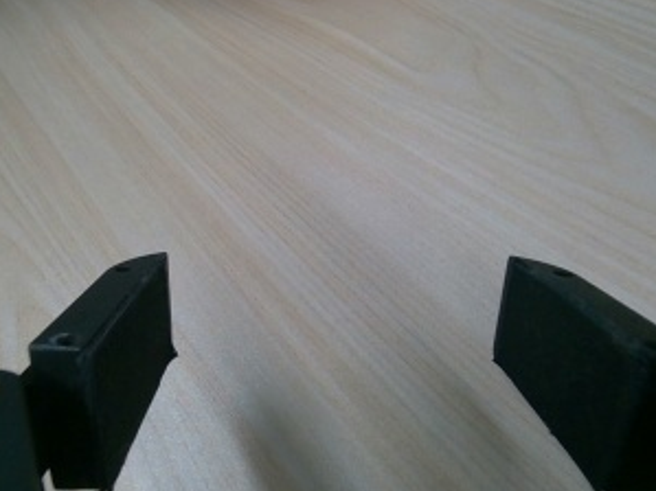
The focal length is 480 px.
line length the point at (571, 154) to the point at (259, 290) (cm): 10.3
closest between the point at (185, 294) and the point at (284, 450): point at (284, 450)
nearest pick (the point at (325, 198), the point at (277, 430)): point at (277, 430)
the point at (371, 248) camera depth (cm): 14.0
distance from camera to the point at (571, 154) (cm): 15.1
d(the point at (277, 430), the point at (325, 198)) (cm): 7.2
